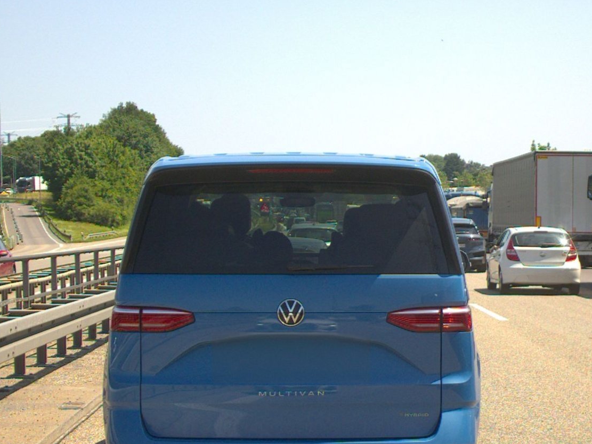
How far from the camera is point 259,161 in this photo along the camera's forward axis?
9.28 meters

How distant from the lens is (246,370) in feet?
27.9

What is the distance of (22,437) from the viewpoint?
1232 cm

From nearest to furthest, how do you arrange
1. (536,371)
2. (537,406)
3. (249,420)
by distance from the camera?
(249,420), (537,406), (536,371)

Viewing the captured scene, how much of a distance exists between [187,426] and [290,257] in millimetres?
1013

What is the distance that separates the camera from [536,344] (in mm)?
22868

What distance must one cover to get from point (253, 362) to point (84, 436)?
14.6 ft

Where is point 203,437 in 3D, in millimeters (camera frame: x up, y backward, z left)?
(-1029, -8774, 445)

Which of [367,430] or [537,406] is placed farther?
[537,406]

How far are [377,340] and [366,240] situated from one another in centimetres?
48

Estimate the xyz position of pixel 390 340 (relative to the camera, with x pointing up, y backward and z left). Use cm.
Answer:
(-57, -873, -45)

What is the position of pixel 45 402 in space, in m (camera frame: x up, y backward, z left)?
(-1.43, -14.67, 2.00)

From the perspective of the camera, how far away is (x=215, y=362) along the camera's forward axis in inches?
347

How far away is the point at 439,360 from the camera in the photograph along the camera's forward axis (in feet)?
28.7

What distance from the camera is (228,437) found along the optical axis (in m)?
8.77

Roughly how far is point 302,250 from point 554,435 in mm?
4496

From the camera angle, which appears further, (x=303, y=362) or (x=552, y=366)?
(x=552, y=366)

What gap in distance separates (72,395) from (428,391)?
7.05 m

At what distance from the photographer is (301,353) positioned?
8816 mm

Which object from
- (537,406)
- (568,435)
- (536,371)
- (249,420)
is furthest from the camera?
(536,371)

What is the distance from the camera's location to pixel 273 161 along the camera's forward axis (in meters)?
9.45

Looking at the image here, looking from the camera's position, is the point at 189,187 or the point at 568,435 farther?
the point at 568,435

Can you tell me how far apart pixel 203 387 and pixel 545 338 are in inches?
630
